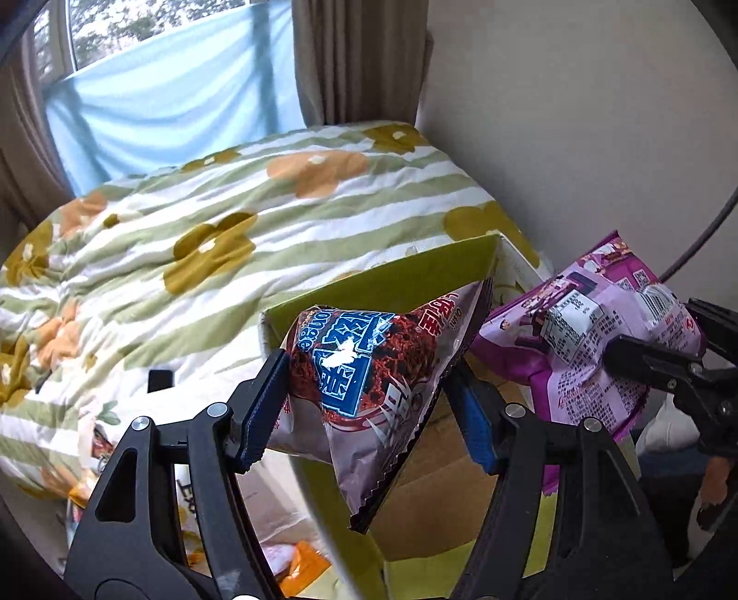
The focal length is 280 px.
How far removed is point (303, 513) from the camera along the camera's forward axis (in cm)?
22.7

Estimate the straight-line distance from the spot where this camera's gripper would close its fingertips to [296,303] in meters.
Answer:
0.126

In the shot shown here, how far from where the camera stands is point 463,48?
2.255 ft

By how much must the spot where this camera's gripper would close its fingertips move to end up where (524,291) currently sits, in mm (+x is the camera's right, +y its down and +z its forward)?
(165, -27, 139)

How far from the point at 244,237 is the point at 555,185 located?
0.866 meters

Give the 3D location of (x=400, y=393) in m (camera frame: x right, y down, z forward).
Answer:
(0.010, 0.035, 0.085)

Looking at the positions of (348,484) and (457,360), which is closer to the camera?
(348,484)

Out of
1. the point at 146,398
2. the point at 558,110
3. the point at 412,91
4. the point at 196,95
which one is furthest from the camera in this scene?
the point at 412,91

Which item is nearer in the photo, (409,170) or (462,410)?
(462,410)

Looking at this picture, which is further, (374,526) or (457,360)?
(374,526)

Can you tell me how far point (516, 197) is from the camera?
81.0cm

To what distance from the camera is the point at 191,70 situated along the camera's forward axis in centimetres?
72.2

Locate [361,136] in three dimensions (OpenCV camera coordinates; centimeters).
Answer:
(-2.7, -57.9, 101.8)

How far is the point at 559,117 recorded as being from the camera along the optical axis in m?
0.525

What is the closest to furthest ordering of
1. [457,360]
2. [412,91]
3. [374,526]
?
[457,360] < [374,526] < [412,91]

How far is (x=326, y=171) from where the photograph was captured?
2.710 feet

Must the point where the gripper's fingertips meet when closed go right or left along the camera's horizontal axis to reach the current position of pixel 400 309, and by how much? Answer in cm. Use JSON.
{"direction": "right", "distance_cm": 3.2}

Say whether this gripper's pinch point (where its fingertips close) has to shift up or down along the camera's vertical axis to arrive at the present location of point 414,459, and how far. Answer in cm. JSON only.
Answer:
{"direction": "down", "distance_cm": 17.1}

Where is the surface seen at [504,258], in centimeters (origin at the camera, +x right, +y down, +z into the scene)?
(14.9, -2.8, 28.5)

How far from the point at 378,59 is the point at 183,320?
1.147m

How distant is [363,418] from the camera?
8.1cm

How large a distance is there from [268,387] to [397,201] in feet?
2.588

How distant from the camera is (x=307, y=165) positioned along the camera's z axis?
0.813 m

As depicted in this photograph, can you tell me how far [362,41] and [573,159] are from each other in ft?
2.859

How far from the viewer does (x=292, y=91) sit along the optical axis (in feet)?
3.242

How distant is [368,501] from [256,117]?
53.07 inches

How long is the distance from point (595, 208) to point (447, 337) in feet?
2.412
